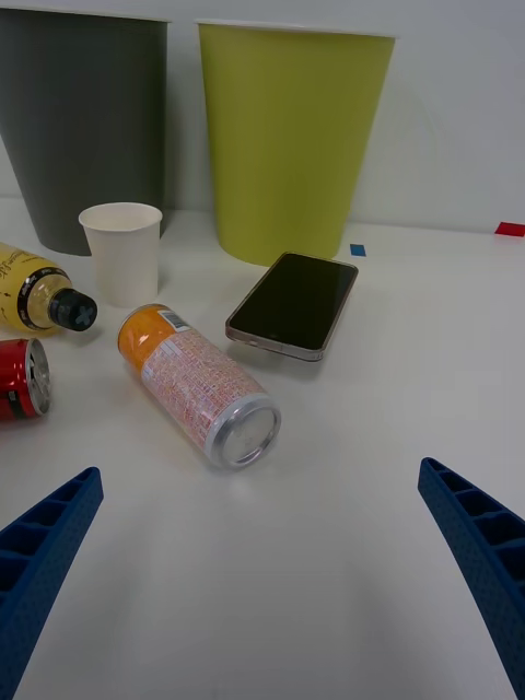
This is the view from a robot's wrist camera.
Query: Pixel (506, 256) farther than pixel (37, 663) by?
Result: 395 millimetres
Query: Quick check: how far is pixel (74, 461) from pixel (462, 655)?
Result: 231 millimetres
Query: Compute the depth of the orange-and-pink can at (197, 382) in camera coordinates.
Result: 260 millimetres
